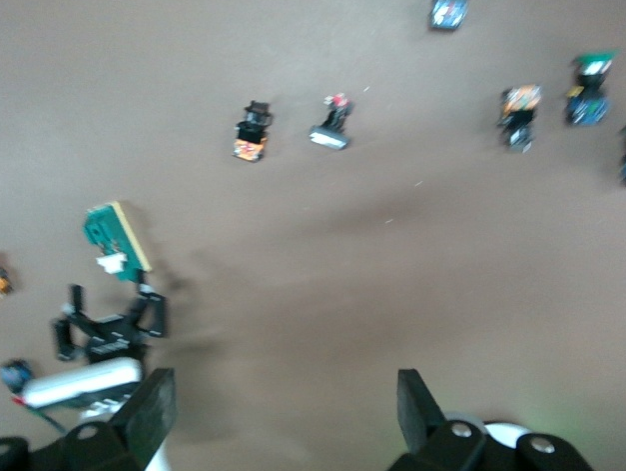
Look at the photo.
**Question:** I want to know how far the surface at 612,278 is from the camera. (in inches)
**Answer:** I'd estimate 21.7 in.

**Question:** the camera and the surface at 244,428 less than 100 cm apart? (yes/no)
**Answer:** yes

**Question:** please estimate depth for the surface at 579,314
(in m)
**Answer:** 0.576 m or so.

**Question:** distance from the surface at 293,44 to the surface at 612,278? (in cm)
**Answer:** Approximately 55.3 cm.

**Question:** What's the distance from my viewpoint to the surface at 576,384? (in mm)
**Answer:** Maybe 619 mm.

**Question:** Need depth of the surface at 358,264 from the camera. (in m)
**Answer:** Approximately 0.586 m.

